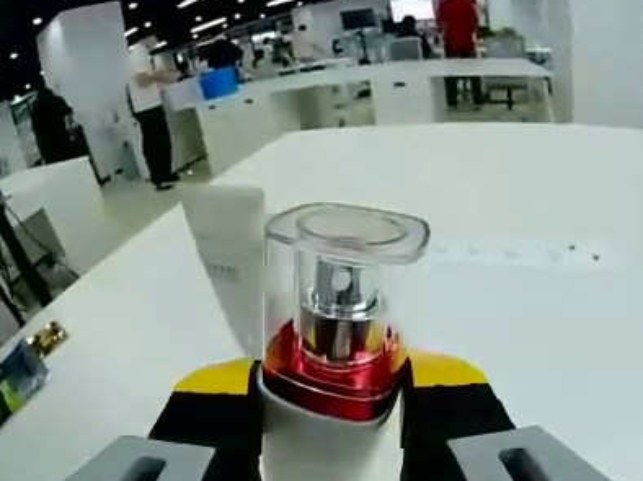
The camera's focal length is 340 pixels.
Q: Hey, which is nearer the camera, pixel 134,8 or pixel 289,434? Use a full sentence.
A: Checking pixel 134,8 against pixel 289,434, the one with less depth is pixel 289,434.
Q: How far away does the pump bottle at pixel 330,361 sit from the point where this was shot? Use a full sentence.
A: From the lens, the pump bottle at pixel 330,361 is about 8.5 cm away.
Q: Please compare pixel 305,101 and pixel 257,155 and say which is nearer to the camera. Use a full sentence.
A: Pixel 305,101 and pixel 257,155 differ in depth, and the closer of them is pixel 257,155.
